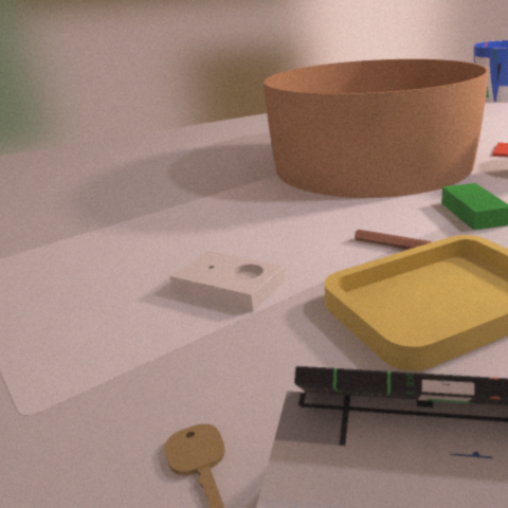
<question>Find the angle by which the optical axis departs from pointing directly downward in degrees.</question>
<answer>64</answer>
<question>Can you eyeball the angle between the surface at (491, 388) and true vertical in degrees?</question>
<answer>47</answer>
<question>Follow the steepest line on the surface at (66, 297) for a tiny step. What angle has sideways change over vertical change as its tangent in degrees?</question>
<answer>90</answer>
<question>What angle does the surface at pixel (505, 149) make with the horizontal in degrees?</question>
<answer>2</answer>
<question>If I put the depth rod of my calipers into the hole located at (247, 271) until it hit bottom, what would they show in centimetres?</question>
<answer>0.5</answer>
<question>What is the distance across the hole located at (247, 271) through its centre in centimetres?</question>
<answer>2.2</answer>
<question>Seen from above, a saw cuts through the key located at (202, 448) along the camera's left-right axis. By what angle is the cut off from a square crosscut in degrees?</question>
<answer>17</answer>
